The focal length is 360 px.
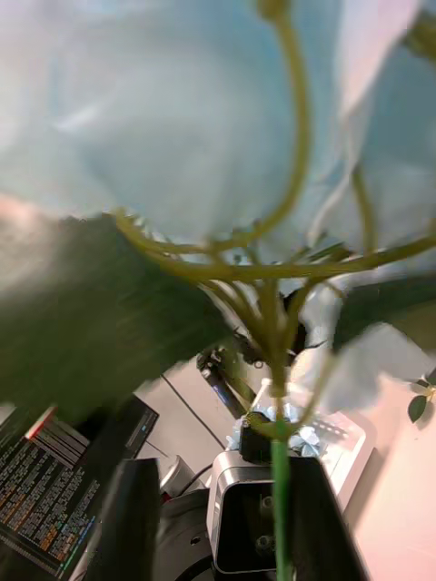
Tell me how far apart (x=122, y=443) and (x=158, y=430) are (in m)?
0.275

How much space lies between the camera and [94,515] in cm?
162.6

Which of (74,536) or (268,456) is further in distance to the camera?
(74,536)

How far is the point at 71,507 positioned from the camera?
157.3 cm

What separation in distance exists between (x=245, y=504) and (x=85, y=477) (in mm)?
1818

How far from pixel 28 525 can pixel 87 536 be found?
0.271 m

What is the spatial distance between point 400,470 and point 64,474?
155.9cm

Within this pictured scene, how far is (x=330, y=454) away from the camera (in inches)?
24.55

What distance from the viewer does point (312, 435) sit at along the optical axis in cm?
69.6

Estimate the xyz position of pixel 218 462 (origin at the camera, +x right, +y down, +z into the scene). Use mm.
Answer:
(2, 75, 156)

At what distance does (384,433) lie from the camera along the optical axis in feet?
1.840

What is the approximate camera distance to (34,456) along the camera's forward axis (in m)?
1.543

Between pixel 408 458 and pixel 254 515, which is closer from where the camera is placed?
pixel 254 515

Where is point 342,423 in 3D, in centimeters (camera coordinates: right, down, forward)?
(20.9, 21.3, 57.4)

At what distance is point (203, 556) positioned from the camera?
0.192m

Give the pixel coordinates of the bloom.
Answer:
(173, 110)

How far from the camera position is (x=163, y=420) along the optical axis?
2.106 meters

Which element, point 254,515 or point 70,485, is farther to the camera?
point 70,485
